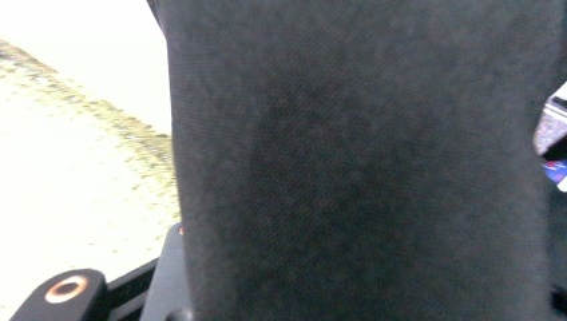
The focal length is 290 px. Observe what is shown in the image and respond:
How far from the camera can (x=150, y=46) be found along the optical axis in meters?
0.37

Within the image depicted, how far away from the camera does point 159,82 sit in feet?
1.16

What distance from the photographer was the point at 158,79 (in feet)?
1.17
